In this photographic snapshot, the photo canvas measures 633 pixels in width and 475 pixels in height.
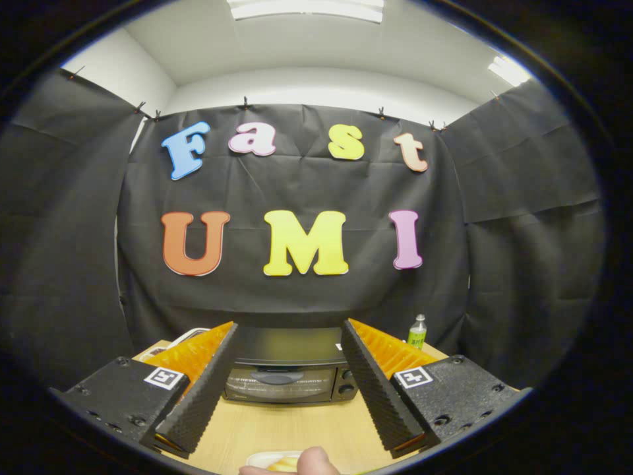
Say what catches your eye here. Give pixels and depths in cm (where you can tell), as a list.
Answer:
- wooden table [287, 429]
- black toaster oven [287, 373]: 35.5 cm
- white plate [270, 458]
- small green-labelled bottle [417, 332]: 59.1 cm

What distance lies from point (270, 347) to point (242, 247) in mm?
500

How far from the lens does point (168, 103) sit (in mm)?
992

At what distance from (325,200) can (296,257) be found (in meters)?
0.33

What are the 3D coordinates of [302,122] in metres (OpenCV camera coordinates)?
(-0.060, -0.746, 1.055)

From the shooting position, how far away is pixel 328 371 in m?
0.37

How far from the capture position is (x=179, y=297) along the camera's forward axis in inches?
28.13

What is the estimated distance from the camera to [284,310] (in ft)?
2.57

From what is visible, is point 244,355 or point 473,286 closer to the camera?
point 244,355

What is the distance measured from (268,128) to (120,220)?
3.036ft

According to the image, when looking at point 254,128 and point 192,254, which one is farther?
point 254,128

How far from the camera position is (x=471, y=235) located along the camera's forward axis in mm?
957

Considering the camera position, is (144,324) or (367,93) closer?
(144,324)

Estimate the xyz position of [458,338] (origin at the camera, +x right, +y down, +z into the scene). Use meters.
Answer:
(0.829, 0.624, 0.889)

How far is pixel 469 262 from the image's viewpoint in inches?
37.78

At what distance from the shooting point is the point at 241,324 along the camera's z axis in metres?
0.74

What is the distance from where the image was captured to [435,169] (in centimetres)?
106.9

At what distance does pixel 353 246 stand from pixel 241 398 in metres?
0.77
